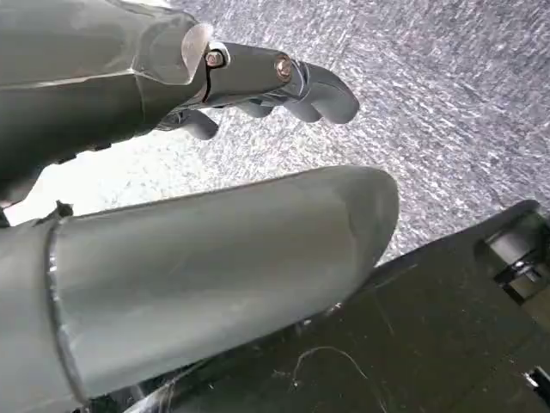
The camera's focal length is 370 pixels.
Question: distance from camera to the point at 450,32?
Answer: Roughly 54.2 centimeters.

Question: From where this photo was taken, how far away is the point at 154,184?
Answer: 107.2 centimeters.

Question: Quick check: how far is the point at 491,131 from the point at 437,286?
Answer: approx 45.9 centimeters

